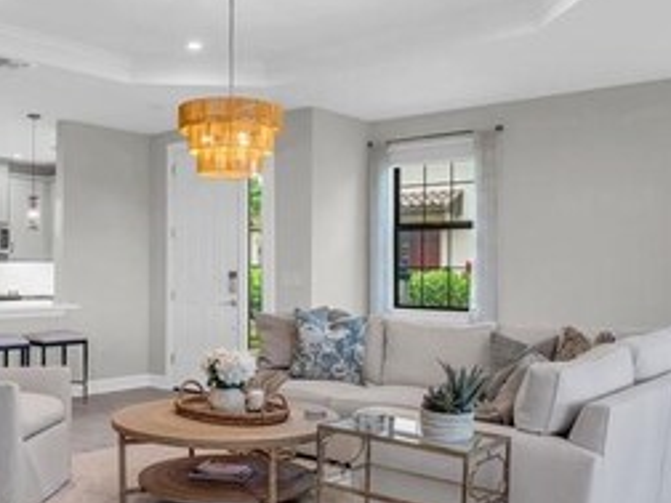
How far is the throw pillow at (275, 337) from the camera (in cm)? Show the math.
Edge pixels: (275, 313), (275, 369)
Physical size ≈ 38.7 cm
Apparent size = 369 - 313 = 56 px
Focal length ≈ 790 px
Depth = focal length * physical size / apparent size = 790 * 38.7 / 56 = 545.9 cm
